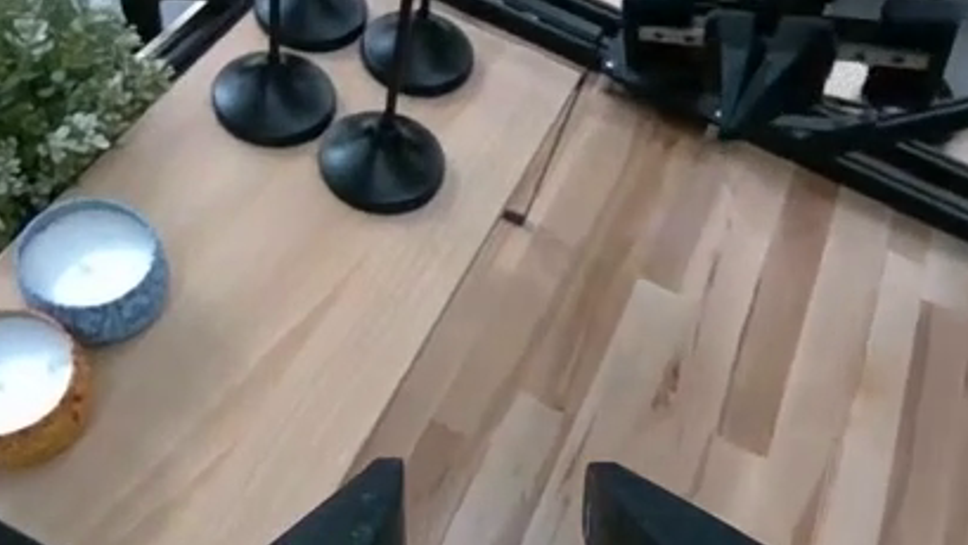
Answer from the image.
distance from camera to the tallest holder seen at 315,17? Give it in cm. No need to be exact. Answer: Around 46 cm
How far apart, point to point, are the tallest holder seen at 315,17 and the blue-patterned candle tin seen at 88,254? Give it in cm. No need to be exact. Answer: Around 22 cm
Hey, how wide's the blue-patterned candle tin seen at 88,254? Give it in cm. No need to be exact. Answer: Around 7 cm
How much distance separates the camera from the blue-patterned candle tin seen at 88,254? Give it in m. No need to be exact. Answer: Around 0.33 m
